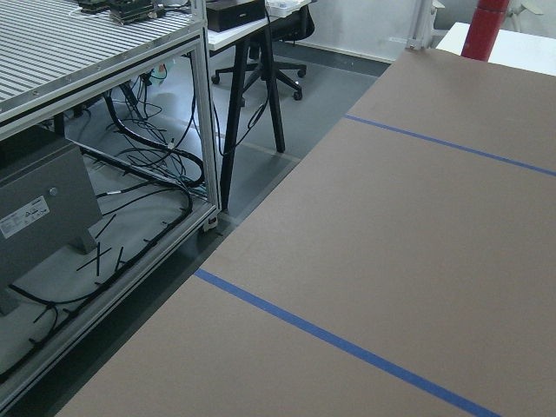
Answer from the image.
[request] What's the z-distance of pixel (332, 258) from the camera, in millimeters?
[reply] It's roughly 443 millimeters from the lens.
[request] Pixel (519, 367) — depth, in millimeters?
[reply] It's roughly 351 millimeters from the lens.
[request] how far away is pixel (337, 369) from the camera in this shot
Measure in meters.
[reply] Approximately 0.347 meters.
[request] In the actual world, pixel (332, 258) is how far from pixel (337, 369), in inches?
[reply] 5.0 inches
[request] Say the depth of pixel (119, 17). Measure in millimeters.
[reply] Around 1107 millimeters.
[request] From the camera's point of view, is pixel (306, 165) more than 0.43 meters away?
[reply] yes
